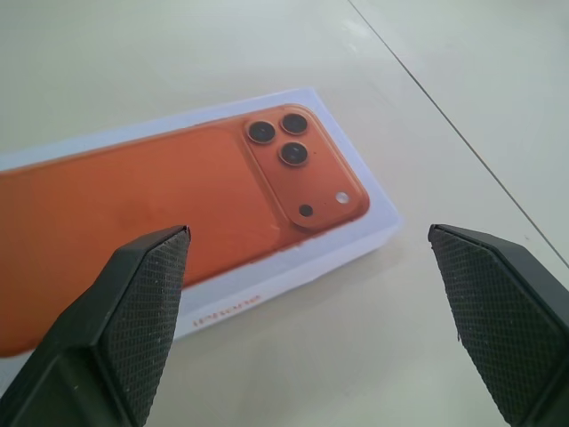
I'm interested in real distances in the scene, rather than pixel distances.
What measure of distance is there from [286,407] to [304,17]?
286 millimetres

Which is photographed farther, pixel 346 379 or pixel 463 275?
pixel 346 379

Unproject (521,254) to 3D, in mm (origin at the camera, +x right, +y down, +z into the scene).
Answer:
(50, 9, 72)

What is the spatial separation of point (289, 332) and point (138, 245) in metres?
0.10

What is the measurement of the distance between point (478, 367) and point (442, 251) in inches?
1.20

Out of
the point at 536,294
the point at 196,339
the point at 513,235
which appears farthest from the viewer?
the point at 513,235

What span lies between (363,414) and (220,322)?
0.07m

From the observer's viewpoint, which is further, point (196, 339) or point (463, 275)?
point (196, 339)

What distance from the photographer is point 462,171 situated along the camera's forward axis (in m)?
0.23

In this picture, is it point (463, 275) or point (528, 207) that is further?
point (528, 207)

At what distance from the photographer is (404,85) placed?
10.59 inches

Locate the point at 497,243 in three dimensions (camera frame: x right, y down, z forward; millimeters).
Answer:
(47, 7, 76)

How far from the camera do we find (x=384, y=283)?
17.4cm

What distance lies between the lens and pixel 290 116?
19.3 cm

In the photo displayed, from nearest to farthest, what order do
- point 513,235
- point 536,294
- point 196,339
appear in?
point 536,294
point 196,339
point 513,235

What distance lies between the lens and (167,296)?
0.273ft

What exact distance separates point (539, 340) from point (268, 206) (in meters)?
0.12

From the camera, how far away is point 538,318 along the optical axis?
0.06 meters

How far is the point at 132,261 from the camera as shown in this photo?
0.233 feet

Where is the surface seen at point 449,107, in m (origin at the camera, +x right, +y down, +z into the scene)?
(0.128, -0.081, 0.265)

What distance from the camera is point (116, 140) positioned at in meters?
0.17

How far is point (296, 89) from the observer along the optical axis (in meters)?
0.23

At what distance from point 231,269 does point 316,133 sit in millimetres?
91
